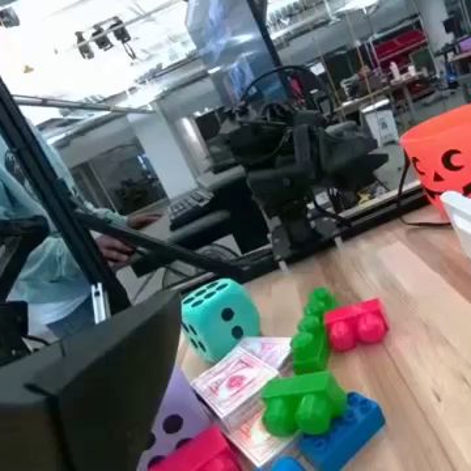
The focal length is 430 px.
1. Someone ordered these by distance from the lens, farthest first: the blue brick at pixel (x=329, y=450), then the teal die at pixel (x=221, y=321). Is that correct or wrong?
wrong
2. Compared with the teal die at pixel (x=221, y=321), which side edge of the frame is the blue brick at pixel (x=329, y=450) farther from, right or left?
left
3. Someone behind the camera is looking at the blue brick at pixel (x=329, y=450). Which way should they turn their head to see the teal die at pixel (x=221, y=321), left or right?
left
